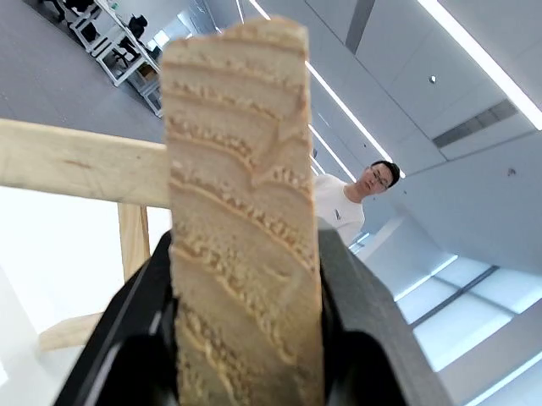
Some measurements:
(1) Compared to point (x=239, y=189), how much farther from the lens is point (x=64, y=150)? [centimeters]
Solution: About 3.1cm.
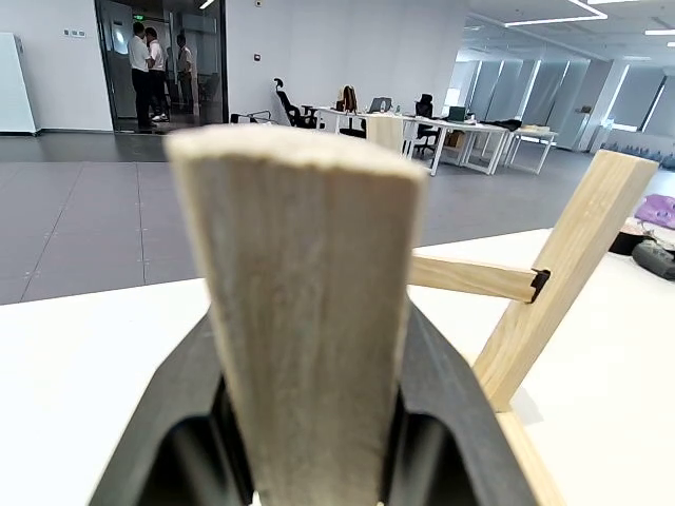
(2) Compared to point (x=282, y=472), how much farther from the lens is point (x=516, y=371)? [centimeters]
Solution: About 19.6cm.
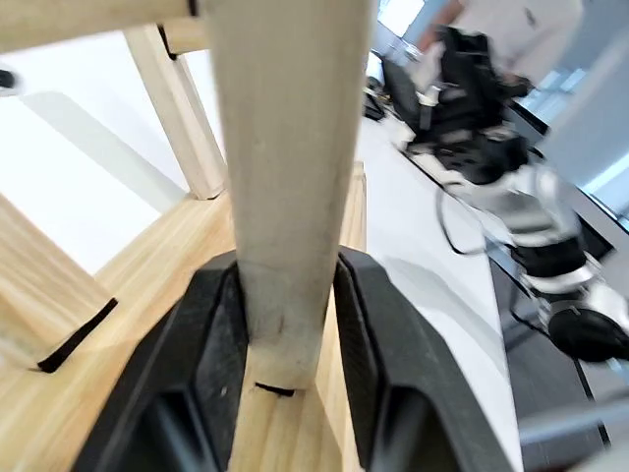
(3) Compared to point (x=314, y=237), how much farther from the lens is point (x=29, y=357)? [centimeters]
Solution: About 2.4cm.
